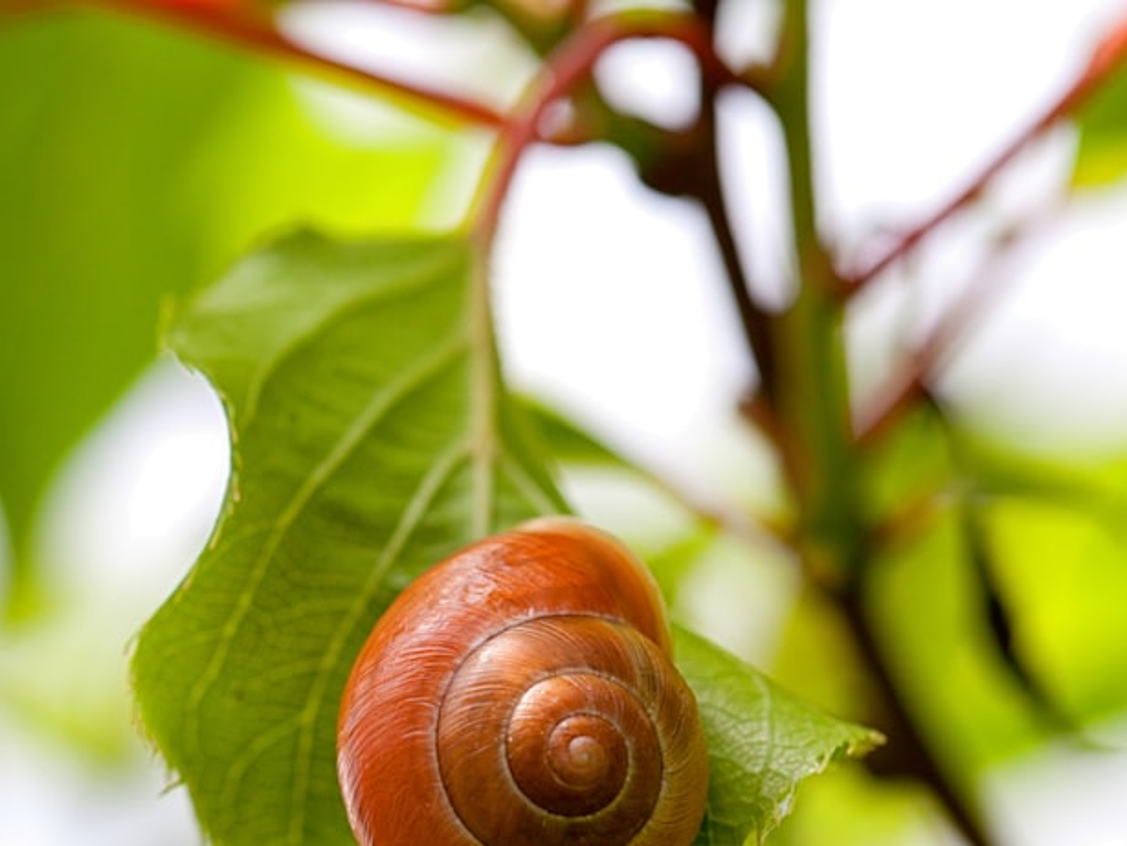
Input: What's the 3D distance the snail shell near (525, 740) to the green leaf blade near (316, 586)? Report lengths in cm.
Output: Straight line: 1.5 centimeters.
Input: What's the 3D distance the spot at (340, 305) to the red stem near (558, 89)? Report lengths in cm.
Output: Straight line: 1.8 centimeters.
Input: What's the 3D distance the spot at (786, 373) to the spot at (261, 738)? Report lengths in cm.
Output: Straight line: 4.6 centimeters.
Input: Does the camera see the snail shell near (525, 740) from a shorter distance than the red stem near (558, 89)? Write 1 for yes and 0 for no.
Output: 1
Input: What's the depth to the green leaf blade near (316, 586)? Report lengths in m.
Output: Roughly 0.146 meters.
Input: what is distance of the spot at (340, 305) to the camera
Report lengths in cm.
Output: About 15.5 centimeters from the camera.
